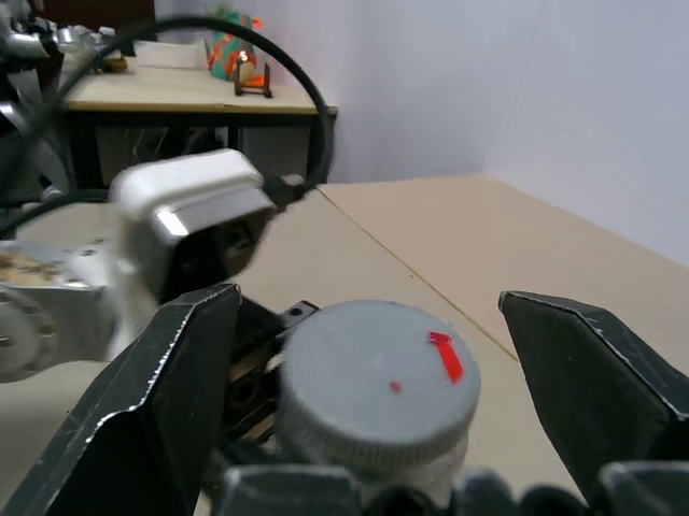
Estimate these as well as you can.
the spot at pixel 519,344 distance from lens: 0.096 m
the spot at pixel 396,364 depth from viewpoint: 0.100 m
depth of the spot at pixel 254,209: 0.141 m
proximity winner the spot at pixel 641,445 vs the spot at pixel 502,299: the spot at pixel 641,445
